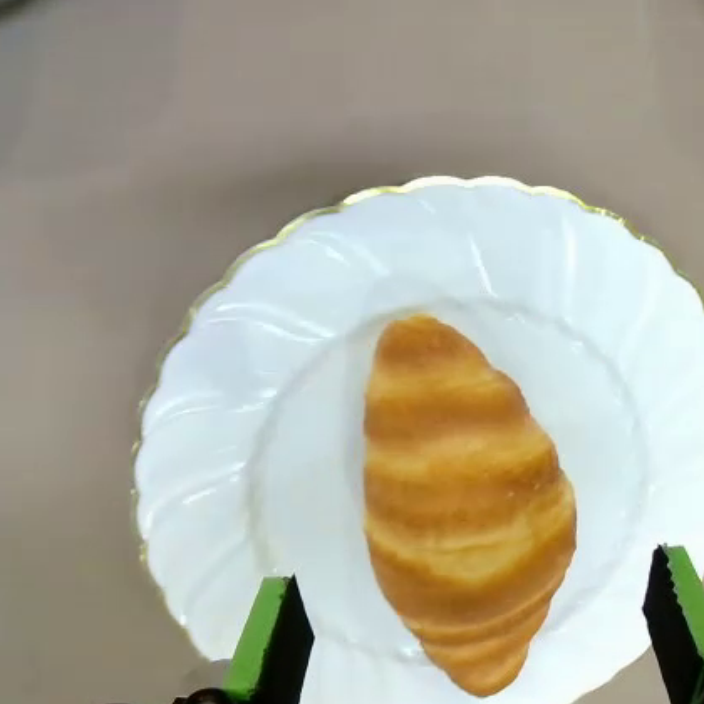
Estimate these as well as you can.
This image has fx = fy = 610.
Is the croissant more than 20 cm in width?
no
